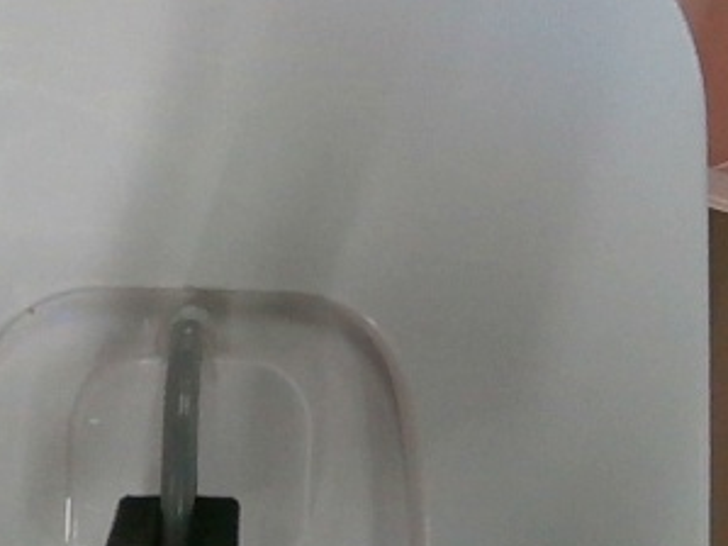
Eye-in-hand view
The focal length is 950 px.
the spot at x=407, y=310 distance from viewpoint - 195 mm.
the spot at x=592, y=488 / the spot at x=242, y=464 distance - 73 mm.
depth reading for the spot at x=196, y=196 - 184 mm.
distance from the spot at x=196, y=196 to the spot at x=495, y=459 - 81 mm.
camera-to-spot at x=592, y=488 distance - 206 mm.
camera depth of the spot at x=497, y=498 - 201 mm.
